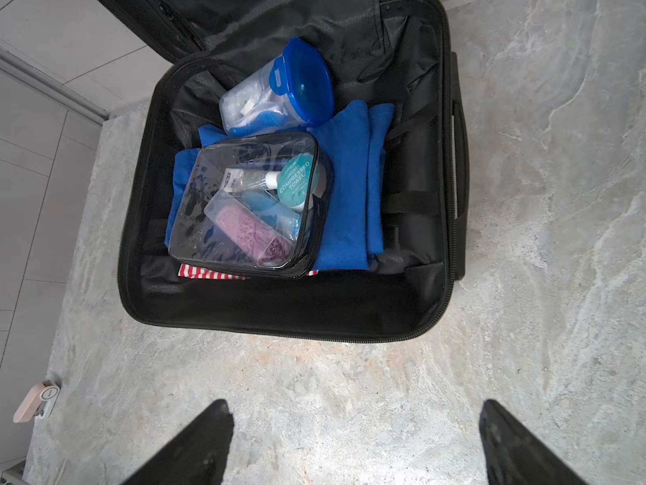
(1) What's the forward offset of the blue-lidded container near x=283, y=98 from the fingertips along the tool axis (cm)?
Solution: 29.6 centimeters
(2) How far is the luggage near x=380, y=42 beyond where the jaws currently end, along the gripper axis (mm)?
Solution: 327 millimeters
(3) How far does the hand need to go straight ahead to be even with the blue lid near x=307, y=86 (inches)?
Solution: 12.1 inches
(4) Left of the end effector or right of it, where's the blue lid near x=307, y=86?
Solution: left
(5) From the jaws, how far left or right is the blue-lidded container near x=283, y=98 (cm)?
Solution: left: 7.1 centimeters
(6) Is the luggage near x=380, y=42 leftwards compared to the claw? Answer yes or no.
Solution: no
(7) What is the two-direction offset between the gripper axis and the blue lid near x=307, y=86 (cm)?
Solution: left: 4.4 centimeters; up: 11.2 centimeters
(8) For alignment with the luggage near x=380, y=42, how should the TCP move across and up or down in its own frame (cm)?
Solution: right: 4.1 centimeters; up: 15.4 centimeters
